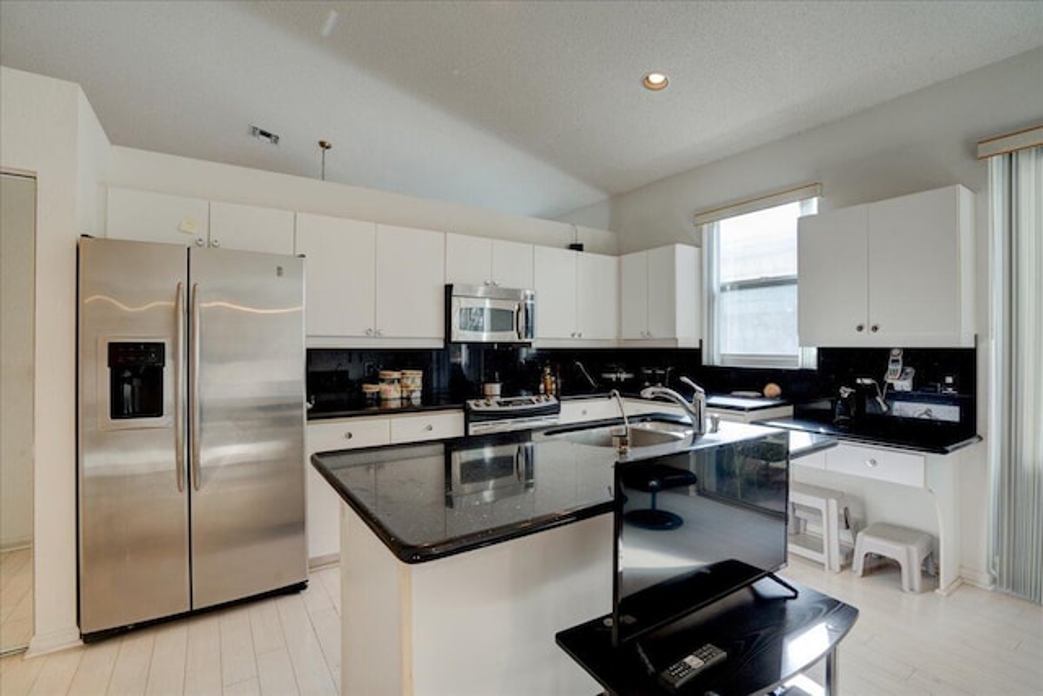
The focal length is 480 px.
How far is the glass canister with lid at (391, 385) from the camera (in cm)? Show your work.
Endpoints: (390, 370), (390, 401)
True size: about 22.2 cm
Size in the image = 401 - 370 = 31 px
Distance = focal length * true size / size in the image = 480 * 22.2 / 31 = 343.7 cm
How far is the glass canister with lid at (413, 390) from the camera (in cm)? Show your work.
Endpoints: (414, 369), (413, 405)
True size: about 26.4 cm
Size in the image = sqrt((414 - 413)^2 + (405 - 369)^2) = 36 px
Distance = focal length * true size / size in the image = 480 * 26.4 / 36 = 352.0 cm
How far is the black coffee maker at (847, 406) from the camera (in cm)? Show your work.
Endpoints: (846, 385), (846, 427)
True size: about 26.0 cm
Size in the image = 427 - 385 = 42 px
Distance = focal length * true size / size in the image = 480 * 26.0 / 42 = 297.1 cm
